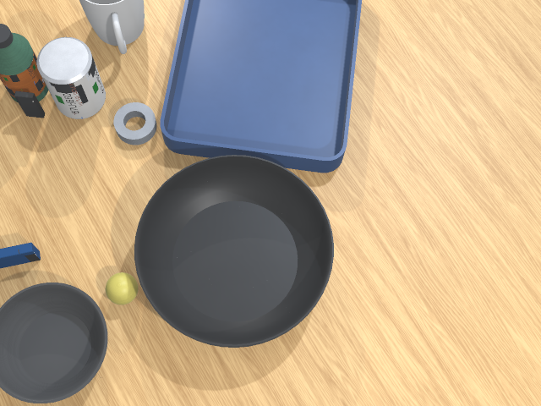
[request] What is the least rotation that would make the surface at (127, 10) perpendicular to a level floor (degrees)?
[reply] 1
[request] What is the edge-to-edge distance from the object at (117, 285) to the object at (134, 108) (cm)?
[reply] 19.8
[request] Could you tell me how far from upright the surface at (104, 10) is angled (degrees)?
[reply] 1
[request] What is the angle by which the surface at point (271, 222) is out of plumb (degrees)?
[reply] 90
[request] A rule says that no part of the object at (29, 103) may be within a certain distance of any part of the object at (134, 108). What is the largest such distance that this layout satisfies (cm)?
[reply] 10.7
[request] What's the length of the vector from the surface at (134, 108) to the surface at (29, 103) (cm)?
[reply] 14.7
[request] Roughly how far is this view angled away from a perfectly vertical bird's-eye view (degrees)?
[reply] 21
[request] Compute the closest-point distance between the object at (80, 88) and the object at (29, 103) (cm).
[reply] 2.0
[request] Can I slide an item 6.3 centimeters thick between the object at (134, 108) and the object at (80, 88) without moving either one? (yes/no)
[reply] no
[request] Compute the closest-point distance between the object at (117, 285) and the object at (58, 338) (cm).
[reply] 2.1
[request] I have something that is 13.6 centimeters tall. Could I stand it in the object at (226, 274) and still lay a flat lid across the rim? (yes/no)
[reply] no
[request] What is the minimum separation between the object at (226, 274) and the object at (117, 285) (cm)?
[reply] 1.6
